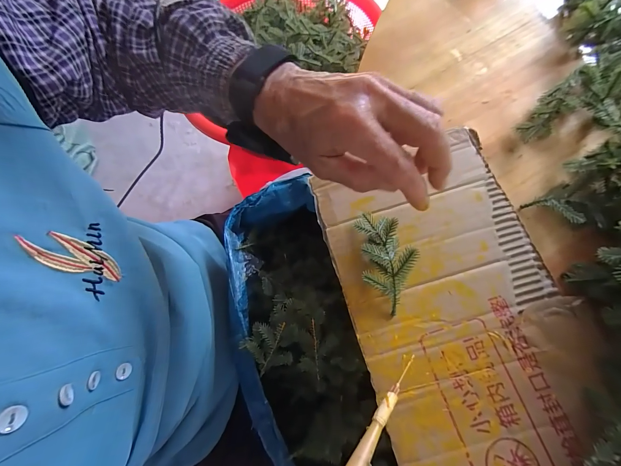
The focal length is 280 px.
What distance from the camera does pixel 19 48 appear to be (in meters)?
0.187

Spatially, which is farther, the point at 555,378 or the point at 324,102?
the point at 555,378

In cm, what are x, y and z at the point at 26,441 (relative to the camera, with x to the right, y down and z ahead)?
(-16.7, 12.2, 16.2)

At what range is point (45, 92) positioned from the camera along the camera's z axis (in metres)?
0.199

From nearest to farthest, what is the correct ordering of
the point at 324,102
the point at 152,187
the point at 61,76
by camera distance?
the point at 324,102, the point at 61,76, the point at 152,187

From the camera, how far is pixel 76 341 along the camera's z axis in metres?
0.199

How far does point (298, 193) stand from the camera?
37.3cm

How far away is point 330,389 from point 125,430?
207mm

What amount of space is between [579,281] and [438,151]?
0.564 ft

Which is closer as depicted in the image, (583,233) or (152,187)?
(583,233)

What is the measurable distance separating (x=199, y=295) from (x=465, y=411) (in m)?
0.294

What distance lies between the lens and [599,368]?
20.5 cm

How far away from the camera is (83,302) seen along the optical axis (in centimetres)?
21.0

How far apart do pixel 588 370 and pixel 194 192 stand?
1209mm

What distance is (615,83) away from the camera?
249 mm

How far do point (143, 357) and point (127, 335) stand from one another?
26mm

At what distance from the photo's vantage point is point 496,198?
258 mm

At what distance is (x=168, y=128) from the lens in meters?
1.259

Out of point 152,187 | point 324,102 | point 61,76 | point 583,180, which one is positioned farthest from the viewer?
point 152,187

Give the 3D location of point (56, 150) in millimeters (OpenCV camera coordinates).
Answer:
(-182, -59, 198)

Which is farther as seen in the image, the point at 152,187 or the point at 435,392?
the point at 152,187

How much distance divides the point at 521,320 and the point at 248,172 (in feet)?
1.893

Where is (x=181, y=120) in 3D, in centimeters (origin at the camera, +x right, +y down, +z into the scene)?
(-59.9, -52.3, 128.4)
